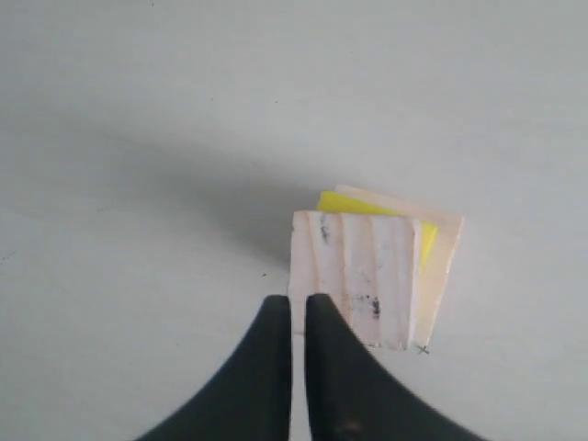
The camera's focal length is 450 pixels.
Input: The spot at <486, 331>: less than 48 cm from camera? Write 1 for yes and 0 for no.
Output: 1
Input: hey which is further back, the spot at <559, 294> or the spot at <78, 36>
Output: It would be the spot at <78, 36>.
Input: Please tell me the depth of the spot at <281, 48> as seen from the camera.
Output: I'd estimate 41.3 cm.
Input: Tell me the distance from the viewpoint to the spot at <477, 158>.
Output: The spot at <477, 158> sits about 34.9 cm away.
